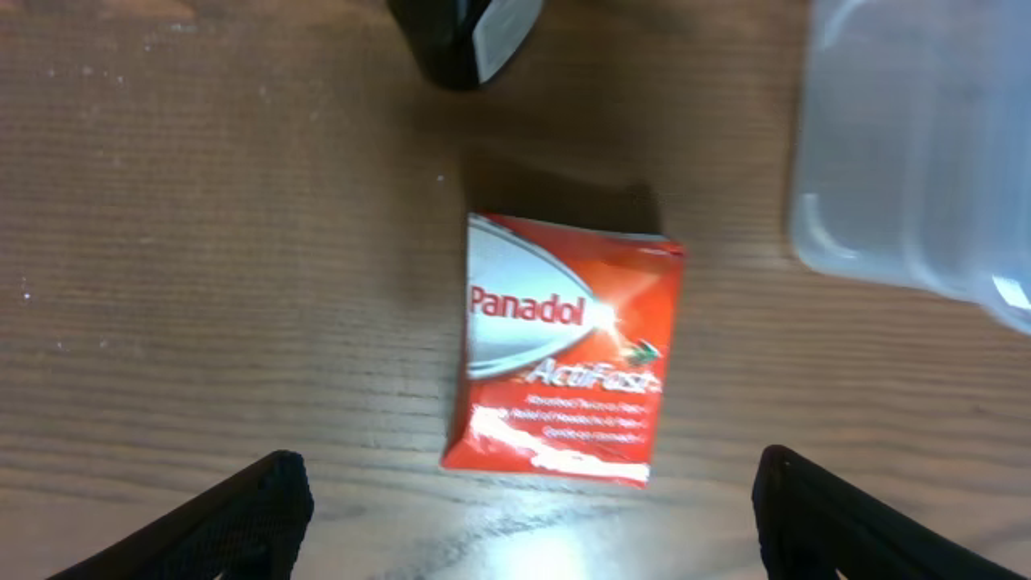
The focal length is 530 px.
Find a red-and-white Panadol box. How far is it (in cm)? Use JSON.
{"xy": [571, 289], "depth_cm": 16.3}
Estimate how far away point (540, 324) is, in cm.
16.3
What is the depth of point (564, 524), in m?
0.207
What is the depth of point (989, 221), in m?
0.202
